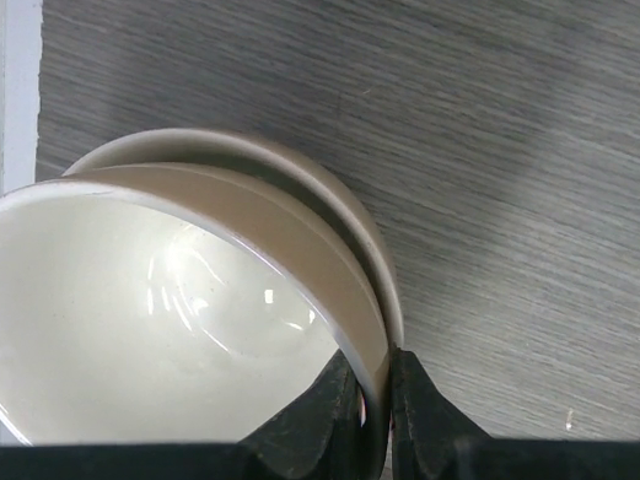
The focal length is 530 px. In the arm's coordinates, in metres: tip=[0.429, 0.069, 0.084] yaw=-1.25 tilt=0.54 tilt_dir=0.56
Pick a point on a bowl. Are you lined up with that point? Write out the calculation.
Bowl: pixel (159, 296)
Where the gripper would land: (398, 284)
Gap right in the picture ≈ -0.071 m
Gap up in the picture ≈ 0.009 m, after correcting for the viewing angle (in raw pixels, the point is below the landing spot)
Picture right, in the arm's axes = (cos(yaw), sin(yaw)) = (cos(-1.25), sin(-1.25)) = (0.315, -0.949)
Picture up, in the arm's axes = (-sin(yaw), cos(yaw)) = (0.949, 0.315)
Move = gap right * picture right + gap up * picture up = -0.071 * (0.315, -0.949) + 0.009 * (0.949, 0.315) = (-0.014, 0.070) m
New position = tip + move = (0.429, 0.069) + (-0.014, 0.070) = (0.415, 0.139) m
Length of the move = sqrt((-0.014)^2 + 0.070^2) = 0.071 m
Lined up (within 0.02 m)? 0.071 >= 0.02, so no
